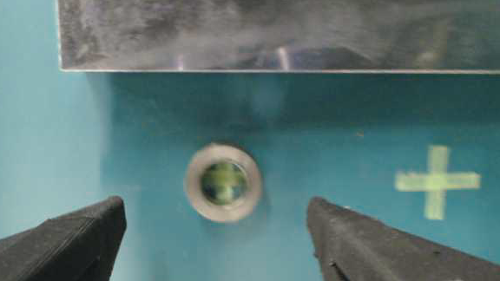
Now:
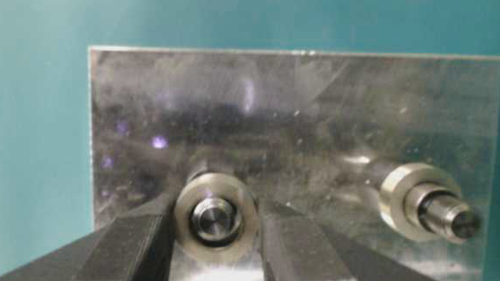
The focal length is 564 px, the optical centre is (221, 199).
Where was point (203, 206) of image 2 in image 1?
moved
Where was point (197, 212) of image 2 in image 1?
moved
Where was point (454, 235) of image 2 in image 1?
out of view
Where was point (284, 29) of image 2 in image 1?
out of view
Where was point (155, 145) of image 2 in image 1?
out of view
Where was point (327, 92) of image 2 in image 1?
out of view
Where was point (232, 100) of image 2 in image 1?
out of view
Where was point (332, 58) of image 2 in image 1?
out of view
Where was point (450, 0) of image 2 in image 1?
out of view
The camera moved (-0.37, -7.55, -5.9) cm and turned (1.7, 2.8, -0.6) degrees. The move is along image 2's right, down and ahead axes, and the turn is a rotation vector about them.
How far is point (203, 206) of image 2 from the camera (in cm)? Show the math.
Same point in image 1: it moved, so can't triangulate
Estimated depth ≈ 15.4 cm
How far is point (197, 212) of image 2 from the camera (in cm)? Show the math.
Same point in image 1: it moved, so can't triangulate
Estimated depth ≈ 15.4 cm
